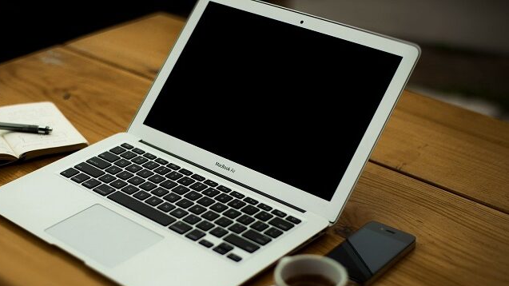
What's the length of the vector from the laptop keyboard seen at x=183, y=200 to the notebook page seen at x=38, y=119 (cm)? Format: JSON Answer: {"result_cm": 28.0}
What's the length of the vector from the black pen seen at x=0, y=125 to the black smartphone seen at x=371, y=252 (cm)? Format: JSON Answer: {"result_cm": 48.6}
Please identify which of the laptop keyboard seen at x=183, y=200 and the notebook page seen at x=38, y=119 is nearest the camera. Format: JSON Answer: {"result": "laptop keyboard"}
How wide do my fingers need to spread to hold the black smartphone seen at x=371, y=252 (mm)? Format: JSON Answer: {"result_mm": 53}
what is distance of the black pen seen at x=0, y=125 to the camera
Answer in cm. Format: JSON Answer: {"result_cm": 124.1}
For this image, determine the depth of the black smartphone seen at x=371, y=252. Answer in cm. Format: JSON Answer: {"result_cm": 105.5}
